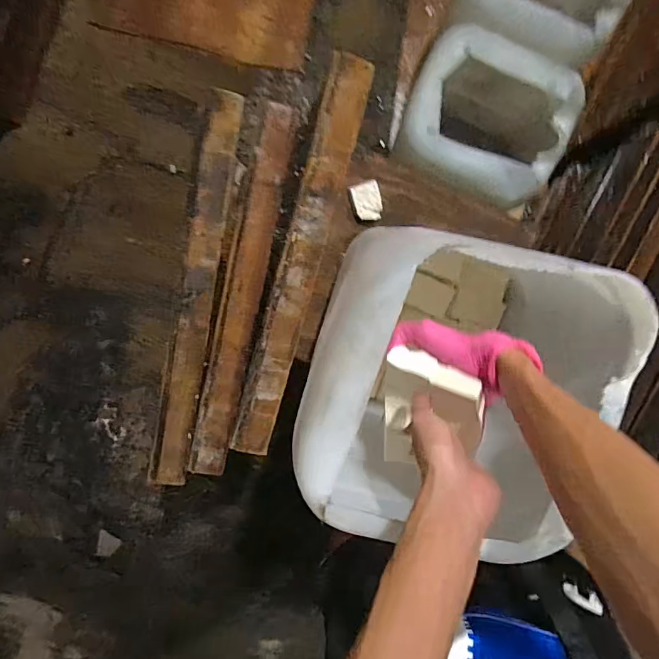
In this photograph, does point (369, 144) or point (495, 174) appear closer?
point (495, 174)

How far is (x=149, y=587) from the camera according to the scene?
1367 millimetres

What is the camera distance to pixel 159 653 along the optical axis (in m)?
1.383

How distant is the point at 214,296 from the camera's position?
2.156 ft

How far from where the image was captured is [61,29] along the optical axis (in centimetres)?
114.1

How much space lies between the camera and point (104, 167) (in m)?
1.213

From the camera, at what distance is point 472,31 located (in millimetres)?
731

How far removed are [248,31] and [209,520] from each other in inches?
49.92

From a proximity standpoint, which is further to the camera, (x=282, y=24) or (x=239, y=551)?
(x=239, y=551)

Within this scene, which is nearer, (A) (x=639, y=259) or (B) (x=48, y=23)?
(A) (x=639, y=259)

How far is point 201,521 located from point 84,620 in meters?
0.464

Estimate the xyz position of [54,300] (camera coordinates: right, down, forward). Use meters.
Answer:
(-0.732, -0.076, 1.266)

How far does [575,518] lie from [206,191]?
55.0cm

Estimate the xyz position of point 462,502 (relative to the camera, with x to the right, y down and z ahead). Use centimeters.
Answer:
(9.6, 12.4, 34.2)

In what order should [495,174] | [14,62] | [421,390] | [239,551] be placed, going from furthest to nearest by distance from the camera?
[239,551] > [14,62] > [495,174] > [421,390]

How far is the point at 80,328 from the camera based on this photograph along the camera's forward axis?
128.6 centimetres

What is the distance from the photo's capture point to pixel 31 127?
1.168 meters

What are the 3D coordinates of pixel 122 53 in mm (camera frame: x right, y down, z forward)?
(-505, -673, 1159)

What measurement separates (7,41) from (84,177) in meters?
0.311

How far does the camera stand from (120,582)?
1.364 m

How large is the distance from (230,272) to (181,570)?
3.558ft

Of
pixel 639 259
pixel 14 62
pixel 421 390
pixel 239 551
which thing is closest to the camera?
pixel 421 390

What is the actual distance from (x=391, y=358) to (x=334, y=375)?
0.283 ft
